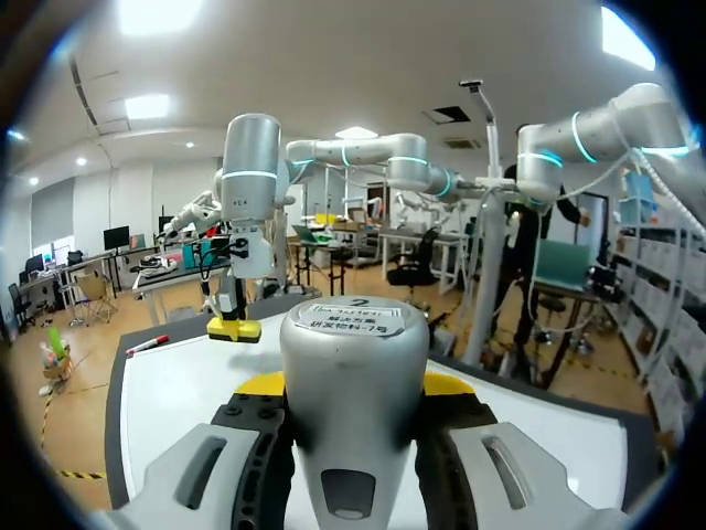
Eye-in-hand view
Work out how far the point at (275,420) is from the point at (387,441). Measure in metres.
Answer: 0.04 meters
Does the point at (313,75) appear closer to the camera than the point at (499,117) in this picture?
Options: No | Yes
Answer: Yes
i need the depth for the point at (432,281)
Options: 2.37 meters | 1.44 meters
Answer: 2.37 meters
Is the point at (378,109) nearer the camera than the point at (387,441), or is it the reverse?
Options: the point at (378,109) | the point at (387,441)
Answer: the point at (387,441)
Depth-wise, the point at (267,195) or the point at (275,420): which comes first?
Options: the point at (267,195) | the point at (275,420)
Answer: the point at (275,420)
